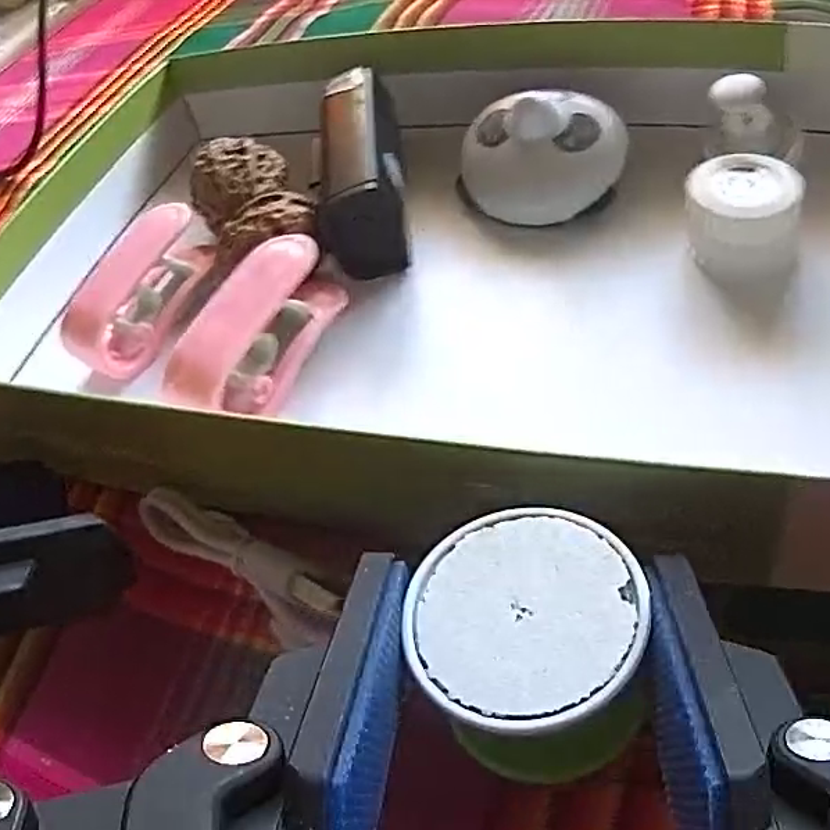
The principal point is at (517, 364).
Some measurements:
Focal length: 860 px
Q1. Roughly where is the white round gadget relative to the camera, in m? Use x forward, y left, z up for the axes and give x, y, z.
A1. (0.211, -0.007, 0.052)

